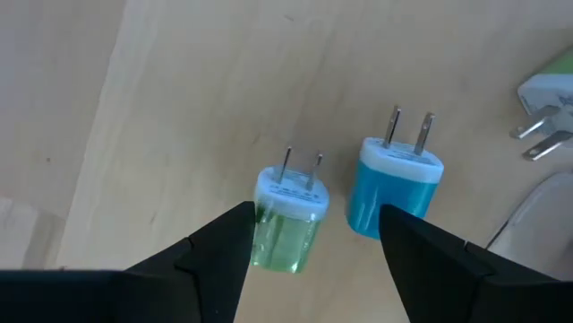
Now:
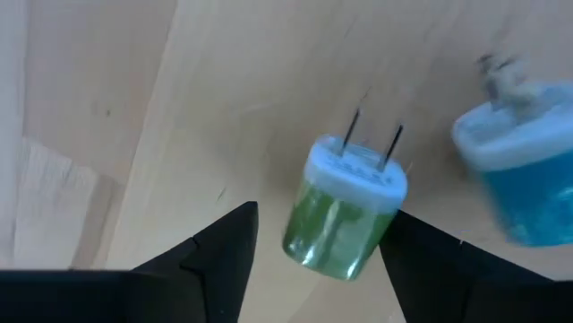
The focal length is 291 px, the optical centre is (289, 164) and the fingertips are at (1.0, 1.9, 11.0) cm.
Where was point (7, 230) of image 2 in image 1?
out of view
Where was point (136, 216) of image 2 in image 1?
[78, 245]
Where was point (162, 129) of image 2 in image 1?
[99, 170]
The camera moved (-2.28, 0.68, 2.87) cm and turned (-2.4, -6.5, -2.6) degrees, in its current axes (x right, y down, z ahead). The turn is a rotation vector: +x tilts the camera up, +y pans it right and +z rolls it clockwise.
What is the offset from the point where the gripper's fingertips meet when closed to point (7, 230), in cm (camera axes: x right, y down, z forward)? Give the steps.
Match in image 1: out of view, so can't triangulate
Depth ≈ 14.3 cm
Right of the camera ≈ -14.0 cm
Down from the camera ≈ 3.3 cm
Offset = (right, down, depth) − fingertips = (-14.0, 3.3, 14.3) − (1.0, 1.9, 11.0) = (-15.0, 1.4, 3.3) cm
Is that point where the fingertips would close? no
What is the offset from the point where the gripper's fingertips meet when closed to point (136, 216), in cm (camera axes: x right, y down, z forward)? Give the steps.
Match in image 1: (78, 245)
Lens distortion: small, but the point shifts too little to triangulate reliably
Depth ≈ 12.9 cm
Right of the camera = (x − centre x) × depth / focal length = (136 − 289) × 12.9 / 291 = -6.8 cm
Down from the camera = (y − centre y) × depth / focal length = (216 − 164) × 12.9 / 291 = 2.3 cm
Offset = (right, down, depth) − fingertips = (-6.8, 2.3, 12.9) − (1.0, 1.9, 11.0) = (-7.8, 0.4, 1.9) cm
Is that point where the fingertips would close? no
